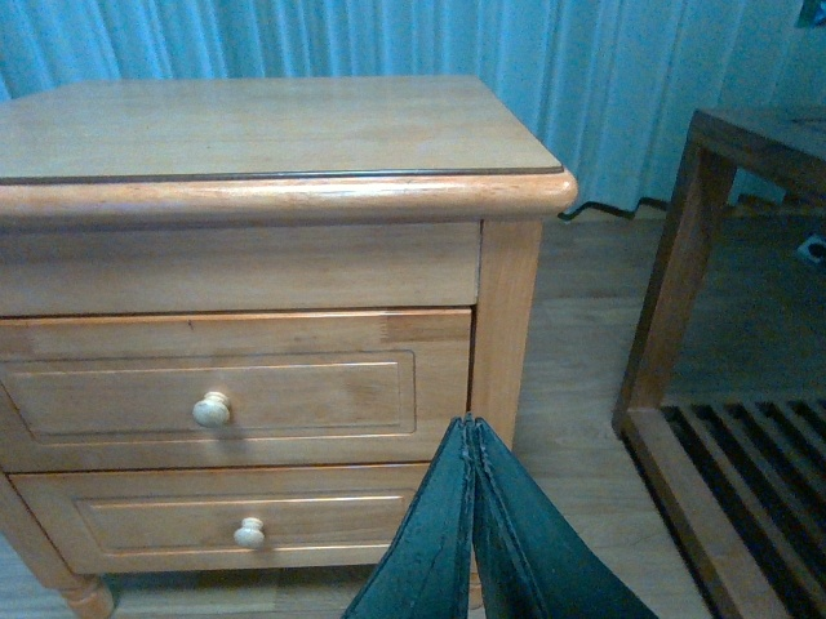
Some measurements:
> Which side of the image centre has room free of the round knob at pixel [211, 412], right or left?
right
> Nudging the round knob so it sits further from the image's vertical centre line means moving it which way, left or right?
left
